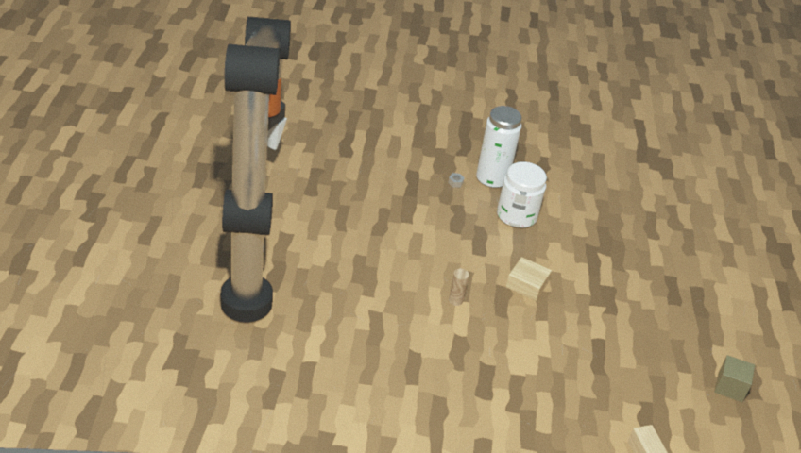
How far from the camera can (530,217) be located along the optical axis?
186.3 centimetres

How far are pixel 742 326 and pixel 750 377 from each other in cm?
16.4

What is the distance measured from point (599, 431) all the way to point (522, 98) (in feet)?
2.83

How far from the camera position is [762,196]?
202.9cm

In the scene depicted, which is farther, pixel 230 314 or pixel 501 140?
pixel 501 140

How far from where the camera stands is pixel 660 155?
2.10 m

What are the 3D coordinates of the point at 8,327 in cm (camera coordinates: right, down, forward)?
(-59.7, 15.5, 157.8)

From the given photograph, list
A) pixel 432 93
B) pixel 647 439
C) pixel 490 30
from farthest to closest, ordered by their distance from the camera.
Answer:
pixel 490 30 → pixel 432 93 → pixel 647 439

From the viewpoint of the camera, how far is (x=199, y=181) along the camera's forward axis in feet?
6.16

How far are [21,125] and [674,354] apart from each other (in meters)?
1.25

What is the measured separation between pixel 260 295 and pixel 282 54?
38.7 centimetres

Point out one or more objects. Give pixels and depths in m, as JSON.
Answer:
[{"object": "jar", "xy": [521, 194], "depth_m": 1.824}, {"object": "cube", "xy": [734, 378], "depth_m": 1.605}]

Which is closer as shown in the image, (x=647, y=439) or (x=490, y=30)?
(x=647, y=439)

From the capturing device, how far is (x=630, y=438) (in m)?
1.54

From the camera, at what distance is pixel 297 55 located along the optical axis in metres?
2.22

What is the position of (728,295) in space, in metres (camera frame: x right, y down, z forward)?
(0.574, 0.121, 1.807)

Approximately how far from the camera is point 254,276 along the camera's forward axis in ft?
5.23

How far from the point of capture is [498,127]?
6.123ft
